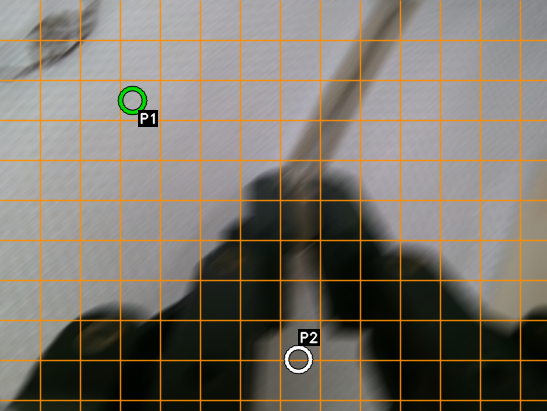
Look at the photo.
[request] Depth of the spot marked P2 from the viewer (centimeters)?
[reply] 12.1cm
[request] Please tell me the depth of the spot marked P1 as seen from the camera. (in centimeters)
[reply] 13.4cm
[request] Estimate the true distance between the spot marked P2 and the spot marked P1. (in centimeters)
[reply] 10.7cm
